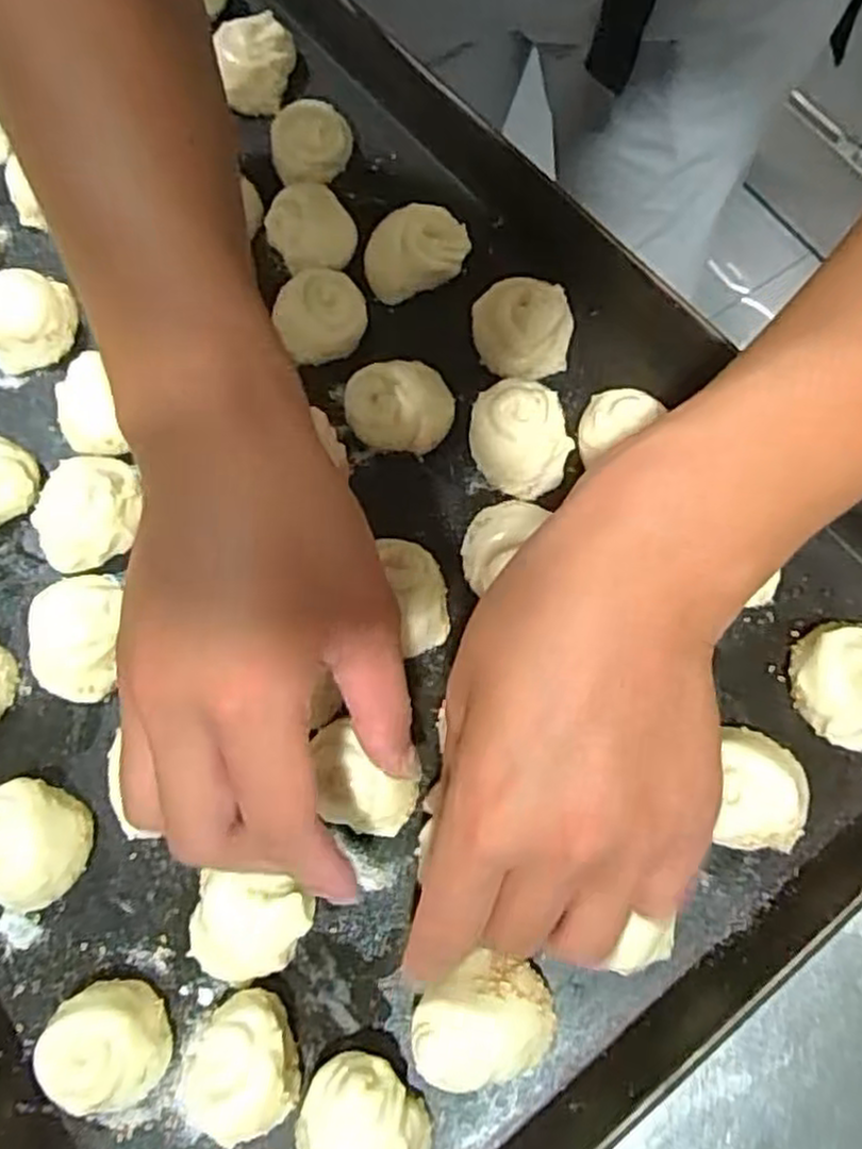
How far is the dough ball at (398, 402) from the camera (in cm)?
35.5
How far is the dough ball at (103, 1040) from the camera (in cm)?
27.8
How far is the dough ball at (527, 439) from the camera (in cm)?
34.3
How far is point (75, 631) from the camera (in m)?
0.318
